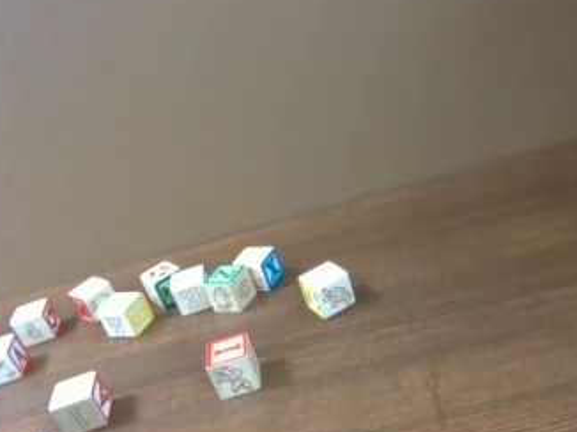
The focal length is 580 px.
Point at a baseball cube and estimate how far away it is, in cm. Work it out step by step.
Position in the image: (229, 353)
Edges: (223, 339), (242, 394)
Span in the image = √((242 − 223)² + (394 − 339)²) = 58 px
Actual span ≈ 4.0 cm
Depth = focal length × actual span / span in the image = 580 × 4.0 / 58 = 40.0 cm
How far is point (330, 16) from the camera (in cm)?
53.9
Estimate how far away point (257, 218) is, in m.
0.63
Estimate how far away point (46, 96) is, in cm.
54.7
